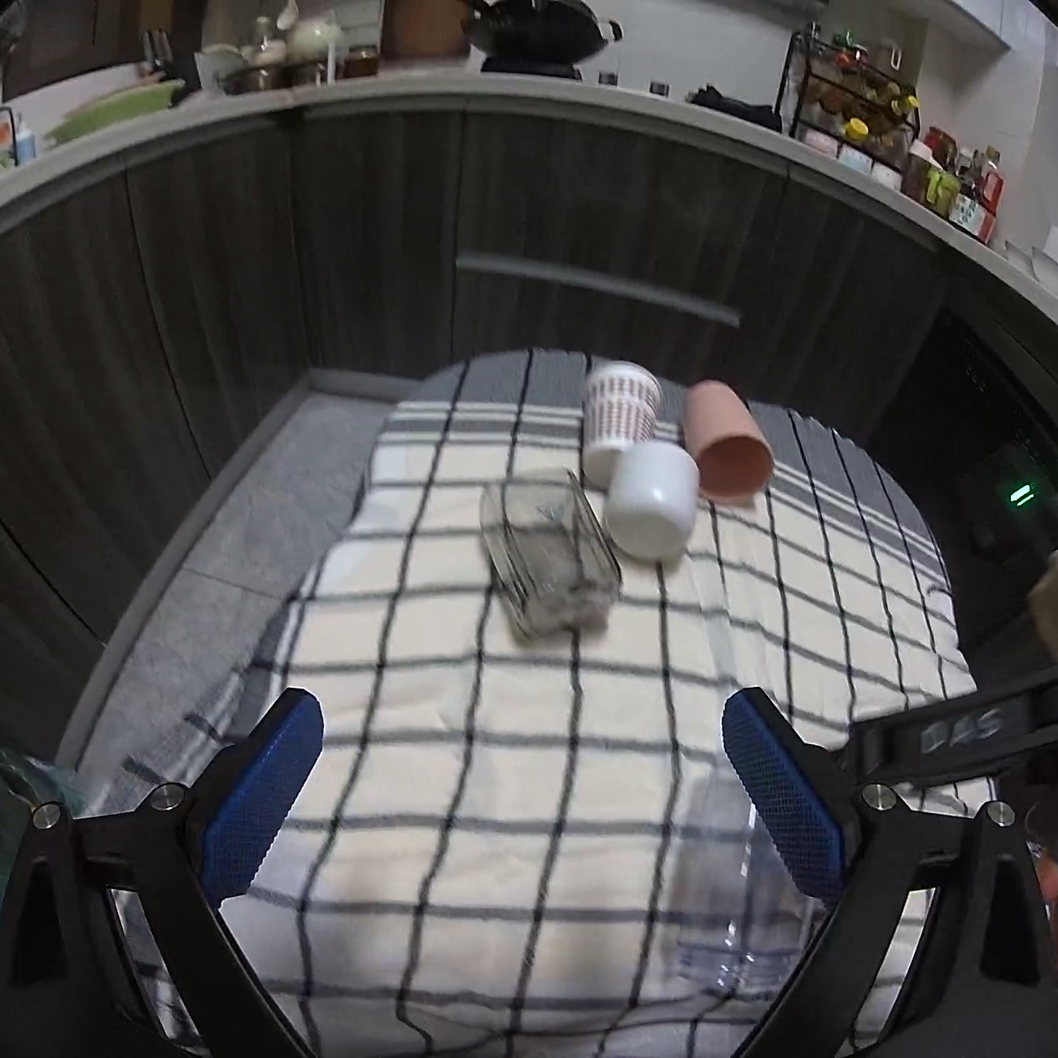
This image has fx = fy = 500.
Prompt: What does the white cup at <652, 501> measure across? Tell me briefly.
Response: Probably around 6.5 centimetres.

Prompt: I need to know which of the cloth and the pink cup at <742, 475> is farther from the camera. Tell me briefly.
Response: That would be the pink cup.

Prompt: How much distance separates the camera from the white cup at <652, 501>? Tell me briefly.
Response: Roughly 33.0 centimetres from the viewpoint.

